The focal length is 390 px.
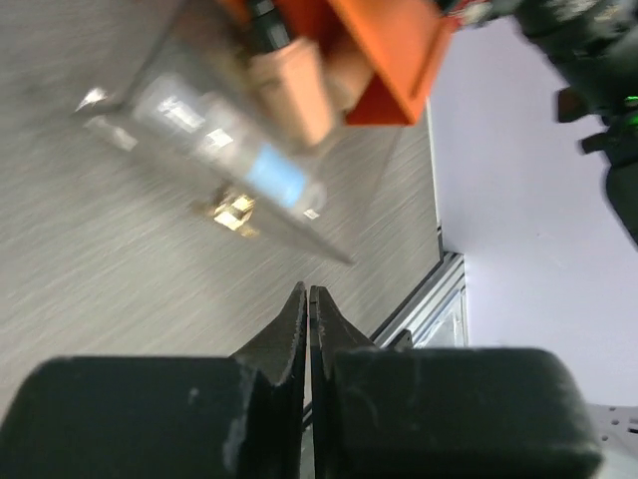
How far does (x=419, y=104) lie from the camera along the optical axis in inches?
10.39

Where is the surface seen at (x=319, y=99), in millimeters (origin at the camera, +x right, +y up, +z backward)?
(0, 93, -254)

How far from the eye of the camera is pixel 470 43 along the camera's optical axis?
55.1 cm

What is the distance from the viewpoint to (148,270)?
0.297m

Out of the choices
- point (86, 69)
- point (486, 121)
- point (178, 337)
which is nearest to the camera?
point (86, 69)

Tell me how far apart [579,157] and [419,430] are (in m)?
0.627

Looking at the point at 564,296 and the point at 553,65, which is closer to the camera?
the point at 553,65

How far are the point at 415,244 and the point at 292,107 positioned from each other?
0.403 metres

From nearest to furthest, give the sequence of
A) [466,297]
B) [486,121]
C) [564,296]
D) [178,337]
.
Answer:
[178,337] → [486,121] → [564,296] → [466,297]

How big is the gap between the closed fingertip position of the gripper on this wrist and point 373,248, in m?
0.379

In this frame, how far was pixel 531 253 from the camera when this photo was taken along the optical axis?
652 millimetres

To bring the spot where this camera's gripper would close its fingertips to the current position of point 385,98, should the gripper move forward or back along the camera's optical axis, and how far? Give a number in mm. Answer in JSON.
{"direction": "forward", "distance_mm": 128}

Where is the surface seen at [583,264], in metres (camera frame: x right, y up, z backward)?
(0.411, -0.036, -0.603)

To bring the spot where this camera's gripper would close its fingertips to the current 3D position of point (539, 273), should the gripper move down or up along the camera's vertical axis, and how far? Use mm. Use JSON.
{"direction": "down", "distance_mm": 36}

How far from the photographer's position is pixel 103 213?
267 mm

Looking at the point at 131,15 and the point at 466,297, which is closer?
the point at 131,15

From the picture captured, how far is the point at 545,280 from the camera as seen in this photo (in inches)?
25.90

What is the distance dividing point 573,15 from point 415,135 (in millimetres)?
364

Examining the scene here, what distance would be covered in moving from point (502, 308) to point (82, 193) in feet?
2.367

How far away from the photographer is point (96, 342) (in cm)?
27.8

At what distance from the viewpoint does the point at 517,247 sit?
26.12 inches

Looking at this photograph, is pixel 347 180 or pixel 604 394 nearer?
pixel 347 180

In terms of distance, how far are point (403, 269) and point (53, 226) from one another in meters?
0.456

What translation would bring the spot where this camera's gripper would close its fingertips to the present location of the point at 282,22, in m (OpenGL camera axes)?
(-0.018, 0.145, -0.075)

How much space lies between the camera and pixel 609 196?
0.216 meters

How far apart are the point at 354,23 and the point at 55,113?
187mm

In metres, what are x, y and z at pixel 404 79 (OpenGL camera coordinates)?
(0.054, 0.105, -0.251)
